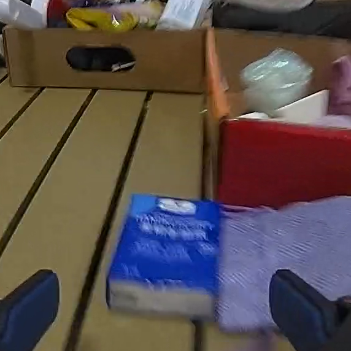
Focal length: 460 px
How wide does the blue packet located at 166,256 measure? -> It's about 0.051 metres across.
